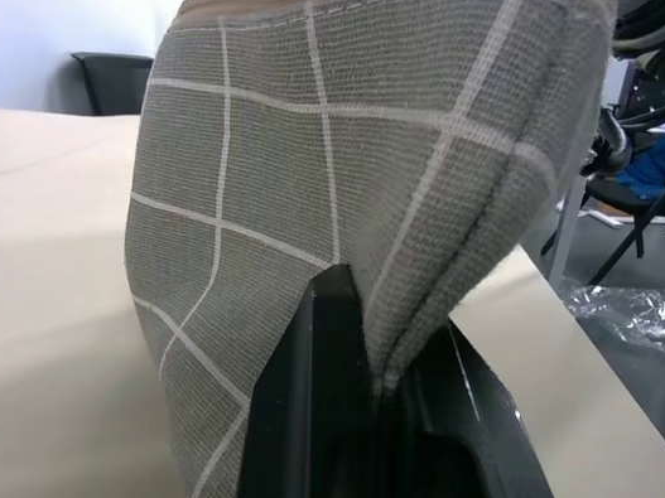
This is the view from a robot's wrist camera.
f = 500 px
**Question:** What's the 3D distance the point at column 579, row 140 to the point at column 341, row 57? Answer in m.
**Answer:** I get 0.051 m.

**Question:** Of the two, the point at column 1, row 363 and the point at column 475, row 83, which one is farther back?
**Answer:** The point at column 1, row 363 is further away.

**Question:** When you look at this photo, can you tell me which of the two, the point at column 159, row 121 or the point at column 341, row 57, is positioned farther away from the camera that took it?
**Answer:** The point at column 159, row 121 is further.

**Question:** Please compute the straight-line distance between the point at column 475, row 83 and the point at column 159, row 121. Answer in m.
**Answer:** It comes to 0.126 m.

